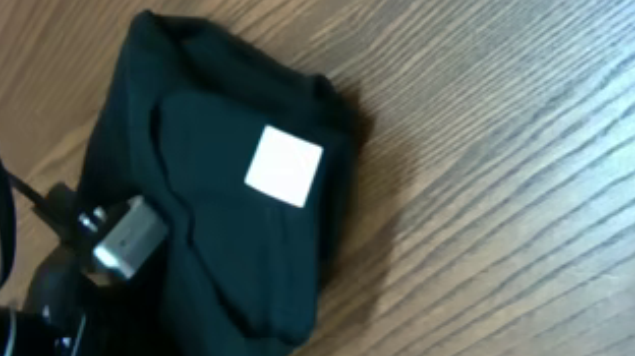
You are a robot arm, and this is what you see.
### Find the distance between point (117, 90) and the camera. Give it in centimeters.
I'd say 38.9 cm.

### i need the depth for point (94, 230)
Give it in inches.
The camera is 13.6 in from point (94, 230).

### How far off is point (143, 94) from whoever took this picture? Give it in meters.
I'd say 0.368 m.

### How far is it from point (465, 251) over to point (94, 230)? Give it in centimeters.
roughly 18.8 cm

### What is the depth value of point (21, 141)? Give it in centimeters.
The depth is 51.2 cm.

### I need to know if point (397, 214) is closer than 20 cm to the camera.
no

